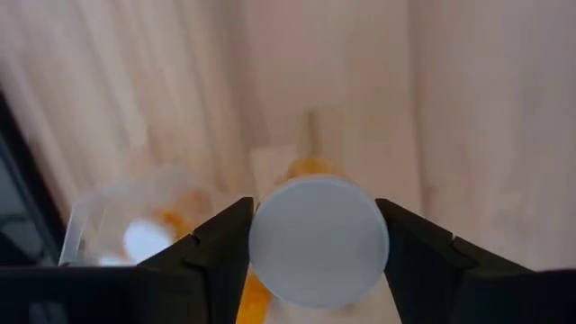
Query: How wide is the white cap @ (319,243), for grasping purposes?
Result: 4.2 cm
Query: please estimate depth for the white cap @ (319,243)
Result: 9.1 cm
